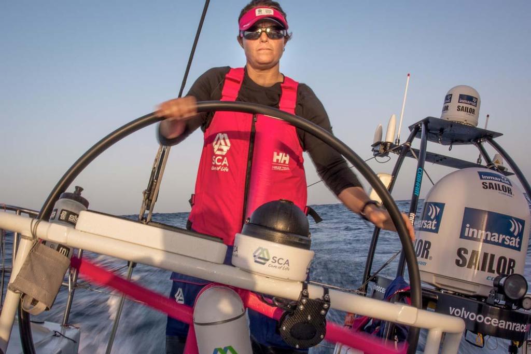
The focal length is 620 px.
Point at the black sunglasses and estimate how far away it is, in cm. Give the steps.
Position in the image: (268, 31)
Edges: (239, 33), (287, 31)
Size in pixels = √((287 − 239)² + (33 − 31)²) = 48 px
Physical size ≈ 15.5 cm
Distance from the camera = focal length × physical size / size in pixels = 620 × 15.5 / 48 = 200.2 cm
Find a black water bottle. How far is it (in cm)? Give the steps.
Position in the image: (67, 216)
Edges: (57, 250), (76, 185)
Size in pixels = √((76 − 57)² + (250 − 185)²) = 68 px
Physical size ≈ 18.5 cm
Distance from the camera = focal length × physical size / size in pixels = 620 × 18.5 / 68 = 168.7 cm
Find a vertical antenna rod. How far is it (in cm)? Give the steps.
Position in the image: (402, 112)
Edges: (396, 145), (408, 72)
Size in pixels = √((408 − 396)² + (145 − 72)²) = 74 px
Physical size ≈ 44.0 cm
Distance from the camera = focal length × physical size / size in pixels = 620 × 44.0 / 74 = 368.6 cm
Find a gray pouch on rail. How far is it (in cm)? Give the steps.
Position in the image: (40, 278)
Edges: (28, 311), (51, 248)
Size in pixels = √((51 − 28)² + (311 − 248)²) = 67 px
Physical size ≈ 15.7 cm
Distance from the camera = focal length × physical size / size in pixels = 620 × 15.7 / 67 = 145.3 cm
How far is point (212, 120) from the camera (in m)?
2.094
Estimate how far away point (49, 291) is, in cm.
145.5
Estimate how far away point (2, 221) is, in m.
1.503
